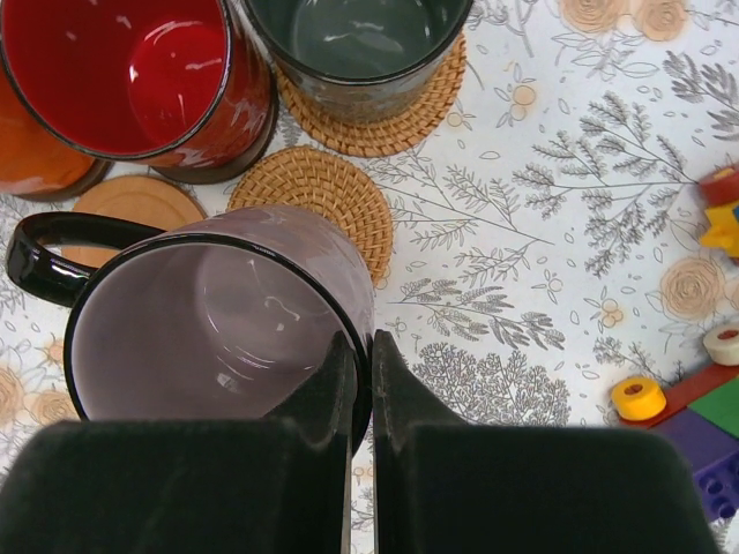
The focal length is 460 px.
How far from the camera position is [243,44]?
7.13 inches

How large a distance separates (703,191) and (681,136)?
0.035 m

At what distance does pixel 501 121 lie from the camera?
10.31 inches

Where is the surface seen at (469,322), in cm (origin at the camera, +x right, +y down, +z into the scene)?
(6.1, 2.5, 27.8)

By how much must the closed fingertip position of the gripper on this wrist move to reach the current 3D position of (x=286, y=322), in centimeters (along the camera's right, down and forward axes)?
(-3.3, -0.2, 3.7)

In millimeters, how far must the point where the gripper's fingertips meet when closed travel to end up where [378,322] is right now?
128

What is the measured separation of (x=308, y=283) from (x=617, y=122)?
0.235 m

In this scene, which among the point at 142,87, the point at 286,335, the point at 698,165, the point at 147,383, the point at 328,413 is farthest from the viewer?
the point at 698,165

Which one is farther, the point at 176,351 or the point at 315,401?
the point at 176,351

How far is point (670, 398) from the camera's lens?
0.876ft

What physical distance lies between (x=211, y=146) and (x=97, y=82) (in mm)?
72

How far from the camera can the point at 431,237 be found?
10.66 inches

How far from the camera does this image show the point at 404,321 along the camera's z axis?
278 millimetres

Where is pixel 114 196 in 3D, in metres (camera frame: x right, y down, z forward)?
(-0.148, -0.049, 0.260)

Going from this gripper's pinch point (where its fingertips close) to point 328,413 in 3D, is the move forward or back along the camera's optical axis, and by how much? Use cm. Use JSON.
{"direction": "back", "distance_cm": 6.9}

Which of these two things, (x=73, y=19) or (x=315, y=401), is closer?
(x=315, y=401)

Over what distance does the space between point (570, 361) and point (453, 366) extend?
0.074 metres

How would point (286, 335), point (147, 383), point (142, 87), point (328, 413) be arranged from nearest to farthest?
point (328, 413)
point (147, 383)
point (286, 335)
point (142, 87)

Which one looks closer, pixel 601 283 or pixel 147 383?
pixel 147 383

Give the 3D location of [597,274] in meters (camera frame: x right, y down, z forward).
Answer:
(0.138, -0.005, 0.275)

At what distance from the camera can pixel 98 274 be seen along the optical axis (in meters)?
0.122

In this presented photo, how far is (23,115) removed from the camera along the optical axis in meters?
0.188

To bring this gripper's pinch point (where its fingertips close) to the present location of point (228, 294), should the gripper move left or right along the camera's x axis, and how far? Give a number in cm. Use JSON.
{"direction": "left", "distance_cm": 5.5}

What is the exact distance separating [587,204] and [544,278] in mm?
50

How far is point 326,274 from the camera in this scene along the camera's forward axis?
131 mm

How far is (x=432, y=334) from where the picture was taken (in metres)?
0.279

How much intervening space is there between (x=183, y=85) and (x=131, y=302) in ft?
0.519
